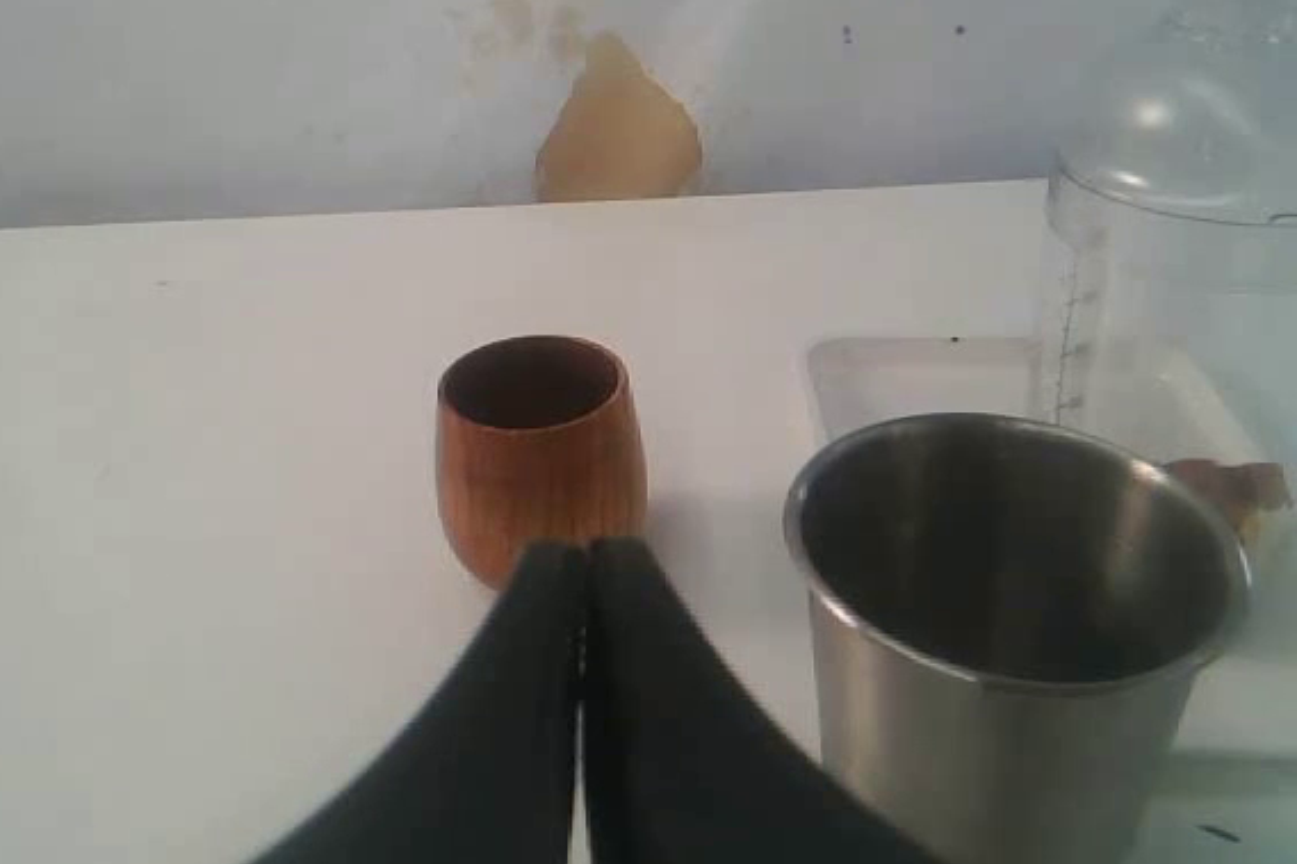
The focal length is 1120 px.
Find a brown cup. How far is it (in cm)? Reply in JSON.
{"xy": [539, 450], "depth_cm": 35.3}
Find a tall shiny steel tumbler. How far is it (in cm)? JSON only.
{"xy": [1026, 593], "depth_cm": 31.5}
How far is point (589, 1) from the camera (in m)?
0.668
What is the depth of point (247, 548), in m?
0.440
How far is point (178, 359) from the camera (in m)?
0.570
